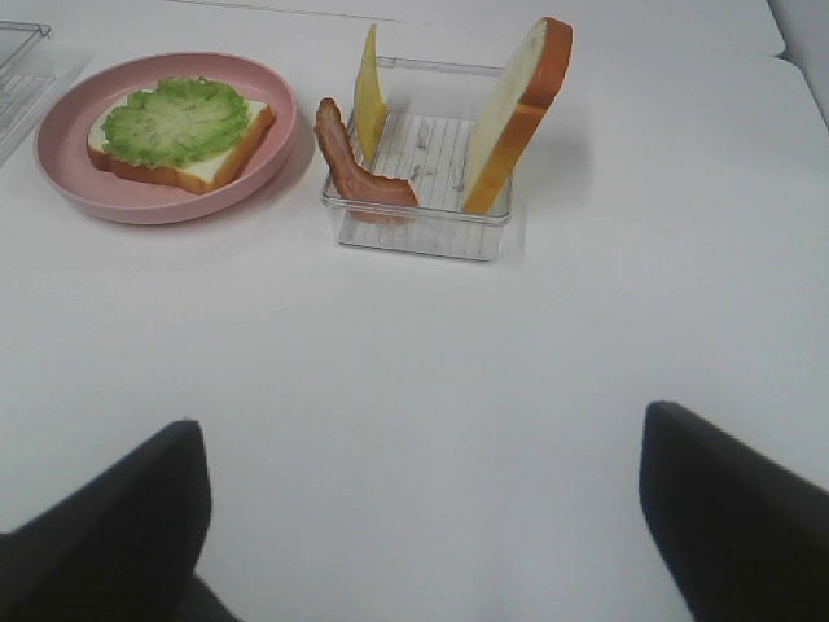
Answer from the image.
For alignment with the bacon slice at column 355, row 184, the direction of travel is left.
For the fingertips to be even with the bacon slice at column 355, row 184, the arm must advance 14.2 inches.
